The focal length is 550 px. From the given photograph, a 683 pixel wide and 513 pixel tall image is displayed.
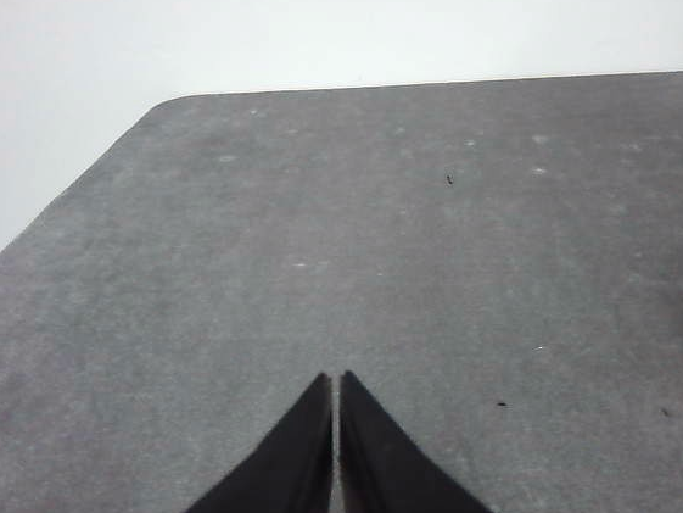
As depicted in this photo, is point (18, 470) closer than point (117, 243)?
Yes

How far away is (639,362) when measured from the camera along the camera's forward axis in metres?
0.283

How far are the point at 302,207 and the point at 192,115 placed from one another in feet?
0.979

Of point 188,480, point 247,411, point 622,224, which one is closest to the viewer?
point 188,480

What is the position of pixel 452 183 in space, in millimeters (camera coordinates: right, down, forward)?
(93, -61, 463)

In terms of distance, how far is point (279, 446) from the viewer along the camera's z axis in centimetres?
8.9

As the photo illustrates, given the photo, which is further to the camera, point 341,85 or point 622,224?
point 341,85

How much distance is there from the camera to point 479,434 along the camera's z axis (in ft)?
0.826

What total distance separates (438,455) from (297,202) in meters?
0.257

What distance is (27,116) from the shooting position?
72.2 cm

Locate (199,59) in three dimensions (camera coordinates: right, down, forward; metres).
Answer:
(-0.175, -0.243, 0.682)

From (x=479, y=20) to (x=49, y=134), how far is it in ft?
1.856

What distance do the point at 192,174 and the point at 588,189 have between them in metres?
0.340

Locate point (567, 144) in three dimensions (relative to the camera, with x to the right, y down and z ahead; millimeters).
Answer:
(209, -103, 514)

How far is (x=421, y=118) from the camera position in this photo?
600mm

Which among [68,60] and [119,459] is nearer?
[119,459]

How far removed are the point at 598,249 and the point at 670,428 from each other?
148 mm

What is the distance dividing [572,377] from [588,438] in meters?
0.037

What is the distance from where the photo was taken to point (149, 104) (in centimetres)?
71.1

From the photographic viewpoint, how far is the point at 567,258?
363 mm

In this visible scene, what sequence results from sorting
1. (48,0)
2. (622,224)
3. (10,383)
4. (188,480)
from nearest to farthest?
1. (188,480)
2. (10,383)
3. (622,224)
4. (48,0)

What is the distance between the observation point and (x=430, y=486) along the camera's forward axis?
0.253 feet

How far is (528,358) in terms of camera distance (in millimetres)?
290
